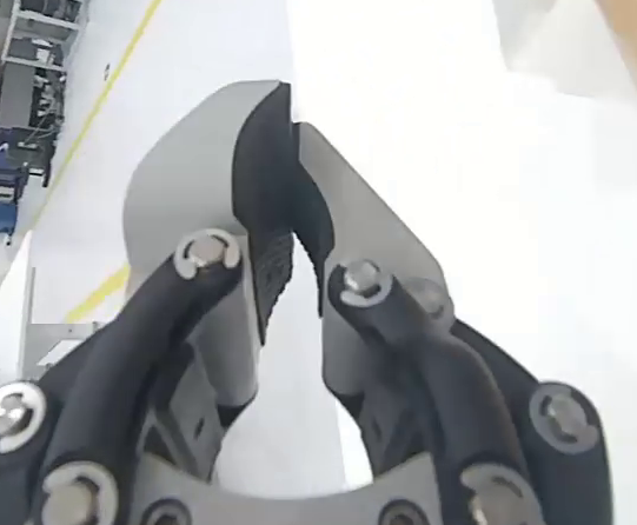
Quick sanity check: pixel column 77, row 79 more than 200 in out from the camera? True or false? False
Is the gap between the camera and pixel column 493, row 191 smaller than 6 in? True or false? False
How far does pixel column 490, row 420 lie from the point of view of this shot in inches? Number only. 3.0
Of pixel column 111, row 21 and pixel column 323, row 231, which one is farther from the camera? pixel column 111, row 21
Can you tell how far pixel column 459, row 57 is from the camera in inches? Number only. 13.9
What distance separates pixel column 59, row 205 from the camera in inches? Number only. 169.9
